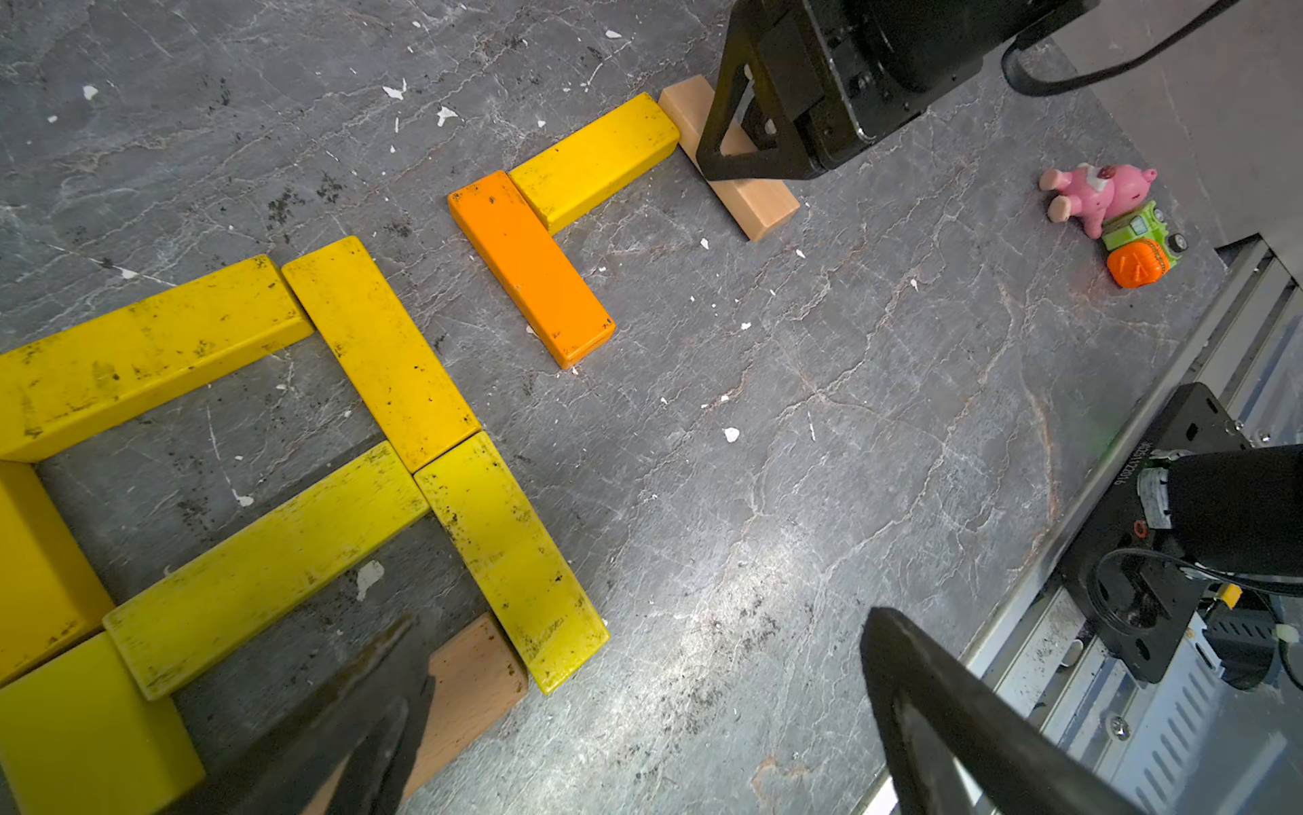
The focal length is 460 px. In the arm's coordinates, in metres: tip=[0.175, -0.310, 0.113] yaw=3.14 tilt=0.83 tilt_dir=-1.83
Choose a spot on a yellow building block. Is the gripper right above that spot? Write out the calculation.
Yellow building block: at (581, 171)
Going straight down, the gripper lands at: (590, 606)
Gap right in the image ≈ -0.012 m
Gap up in the image ≈ 0.181 m
Image right, in the arm's axes = (cos(yaw), sin(yaw)) = (cos(3.14), sin(3.14)) = (-1.000, 0.002)
Image up, in the arm's axes = (-sin(yaw), cos(yaw)) = (-0.002, -1.000)
Move = gap right * image right + gap up * image up = -0.012 * (-1.000, 0.002) + 0.181 * (-0.002, -1.000) = (0.012, -0.181) m
Target = tip + move = (0.175, -0.310) + (0.012, -0.181) = (0.187, -0.491) m
Distance to move = sqrt(0.012^2 + (-0.181)^2) = 0.181 m
Lined up (within 0.02 m)? 0.181 >= 0.02, so no
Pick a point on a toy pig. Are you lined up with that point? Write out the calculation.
Toy pig: at (1101, 193)
Going straight down, the gripper lands at: (590, 606)
Gap right in the image ≈ 0.345 m
Gap up in the image ≈ 0.238 m
Image right, in the arm's axes = (cos(yaw), sin(yaw)) = (cos(3.14), sin(3.14)) = (-1.000, 0.002)
Image up, in the arm's axes = (-sin(yaw), cos(yaw)) = (-0.002, -1.000)
Move = gap right * image right + gap up * image up = 0.345 * (-1.000, 0.002) + 0.238 * (-0.002, -1.000) = (-0.345, -0.237) m
Target = tip + move = (0.175, -0.310) + (-0.345, -0.237) = (-0.170, -0.547) m
Distance to move = sqrt((-0.345)^2 + (-0.237)^2) = 0.419 m
Lined up (within 0.02 m)? 0.419 >= 0.02, so no
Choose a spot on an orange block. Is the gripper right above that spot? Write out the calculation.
Orange block: at (554, 298)
Going straight down, the gripper lands at: (590, 606)
Gap right in the image ≈ -0.021 m
Gap up in the image ≈ 0.117 m
Image right, in the arm's axes = (cos(yaw), sin(yaw)) = (cos(3.14), sin(3.14)) = (-1.000, 0.002)
Image up, in the arm's axes = (-sin(yaw), cos(yaw)) = (-0.002, -1.000)
Move = gap right * image right + gap up * image up = -0.021 * (-1.000, 0.002) + 0.117 * (-0.002, -1.000) = (0.021, -0.117) m
Target = tip + move = (0.175, -0.310) + (0.021, -0.117) = (0.196, -0.427) m
Distance to move = sqrt(0.021^2 + (-0.117)^2) = 0.119 m
Lined up (within 0.02 m)? 0.119 >= 0.02, so no
